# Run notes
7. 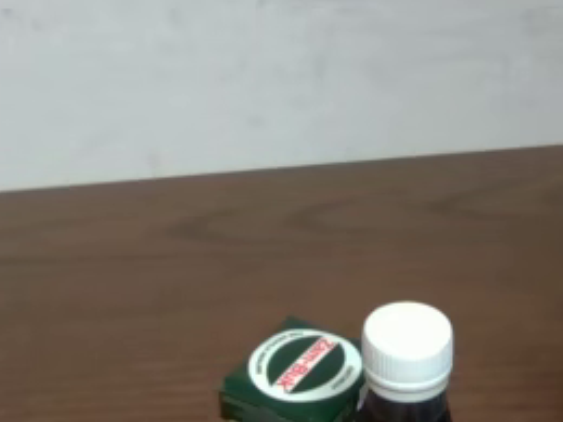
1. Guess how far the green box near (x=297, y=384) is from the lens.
approx. 0.334 m
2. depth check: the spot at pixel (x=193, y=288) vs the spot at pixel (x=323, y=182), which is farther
the spot at pixel (x=323, y=182)
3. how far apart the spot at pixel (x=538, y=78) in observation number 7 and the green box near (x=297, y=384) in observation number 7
approx. 0.386 m
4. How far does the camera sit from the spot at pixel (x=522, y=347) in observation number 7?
approx. 0.381 m
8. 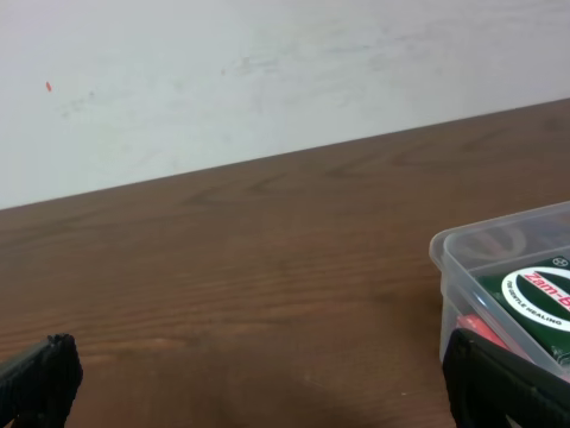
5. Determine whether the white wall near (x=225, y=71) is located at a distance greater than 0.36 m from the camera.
yes
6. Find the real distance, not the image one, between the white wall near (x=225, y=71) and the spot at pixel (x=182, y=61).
approx. 0.060 m
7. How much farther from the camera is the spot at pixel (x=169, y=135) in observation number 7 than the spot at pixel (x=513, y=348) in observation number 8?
0.421 m
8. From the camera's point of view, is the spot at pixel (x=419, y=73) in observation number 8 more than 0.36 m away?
yes
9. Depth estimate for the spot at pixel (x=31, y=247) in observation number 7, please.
approx. 0.535 m
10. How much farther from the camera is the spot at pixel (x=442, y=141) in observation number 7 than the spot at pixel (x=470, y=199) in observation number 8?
0.159 m
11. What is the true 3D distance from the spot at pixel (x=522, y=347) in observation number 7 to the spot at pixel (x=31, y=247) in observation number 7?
approx. 0.356 m
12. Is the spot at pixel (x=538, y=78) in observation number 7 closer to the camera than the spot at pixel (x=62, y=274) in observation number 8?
no
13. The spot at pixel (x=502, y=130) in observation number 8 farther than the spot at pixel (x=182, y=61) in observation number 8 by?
approx. 0.088 m
